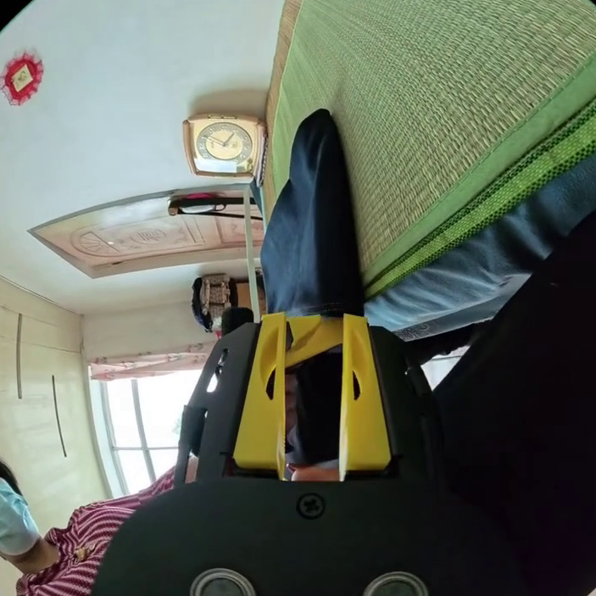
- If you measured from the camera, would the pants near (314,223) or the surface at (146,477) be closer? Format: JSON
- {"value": "pants near (314,223)"}
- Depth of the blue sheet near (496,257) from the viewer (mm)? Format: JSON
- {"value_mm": 157}
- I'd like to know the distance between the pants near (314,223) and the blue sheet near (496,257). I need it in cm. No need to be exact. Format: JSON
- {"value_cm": 25}
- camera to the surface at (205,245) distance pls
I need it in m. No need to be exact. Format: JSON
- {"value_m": 2.71}
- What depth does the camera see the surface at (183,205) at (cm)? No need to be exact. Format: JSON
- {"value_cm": 174}
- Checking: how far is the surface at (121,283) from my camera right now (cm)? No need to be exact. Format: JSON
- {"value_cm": 290}
